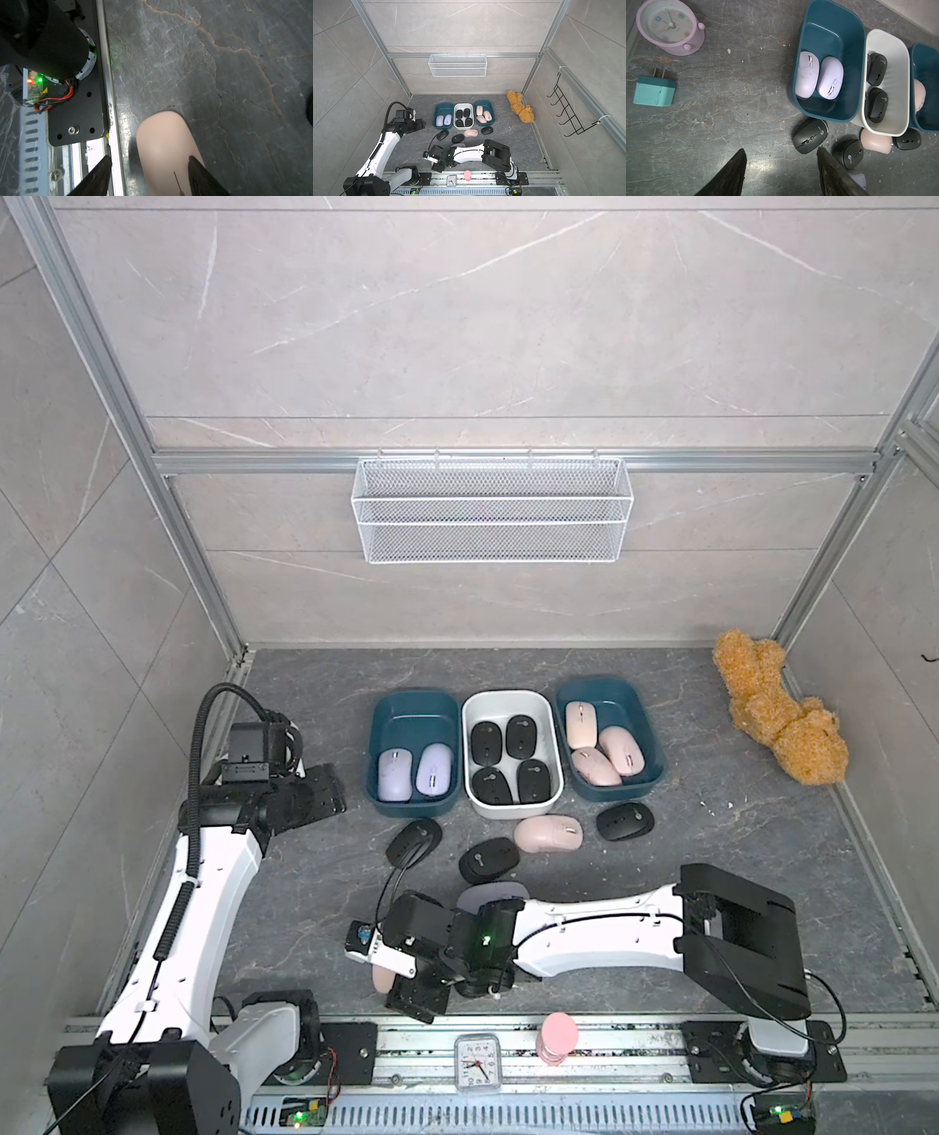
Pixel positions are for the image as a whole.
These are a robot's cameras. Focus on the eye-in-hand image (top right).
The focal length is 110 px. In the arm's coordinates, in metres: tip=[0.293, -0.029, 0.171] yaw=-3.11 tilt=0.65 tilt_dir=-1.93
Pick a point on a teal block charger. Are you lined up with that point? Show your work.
Teal block charger: pixel (654, 91)
Spot straight below the gripper: (762, 126)
Error right in the picture ≈ -0.182 m
Error up in the picture ≈ 0.066 m
Picture right, in the arm's axes = (cos(yaw), sin(yaw)) = (cos(-3.11), sin(-3.11)) = (-1.000, -0.032)
Picture up, in the arm's axes = (-sin(yaw), cos(yaw)) = (0.032, -1.000)
Move = error right * picture right + error up * picture up = -0.182 * (-1.000, -0.032) + 0.066 * (0.032, -1.000) = (0.184, -0.060) m
Goal = tip + move = (0.293, -0.029) + (0.184, -0.060) = (0.477, -0.089) m
Length of the move = sqrt(0.184^2 + (-0.060)^2) = 0.194 m
Lined up (within 0.02 m)? 0.194 >= 0.02, so no
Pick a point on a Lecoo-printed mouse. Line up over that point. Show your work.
Lecoo-printed mouse: pixel (849, 155)
Spot straight below the gripper: (762, 126)
Error right in the picture ≈ 0.209 m
Error up in the picture ≈ -0.071 m
Picture right, in the arm's axes = (cos(yaw), sin(yaw)) = (cos(-3.11), sin(-3.11)) = (-1.000, -0.032)
Picture up, in the arm's axes = (-sin(yaw), cos(yaw)) = (0.032, -1.000)
Move = error right * picture right + error up * picture up = 0.209 * (-1.000, -0.032) + (-0.071) * (0.032, -1.000) = (-0.211, 0.064) m
Goal = tip + move = (0.293, -0.029) + (-0.211, 0.064) = (0.082, 0.035) m
Length of the move = sqrt((-0.211)^2 + 0.064^2) = 0.220 m
Already lined up (within 0.02 m)? 0.220 >= 0.02, so no
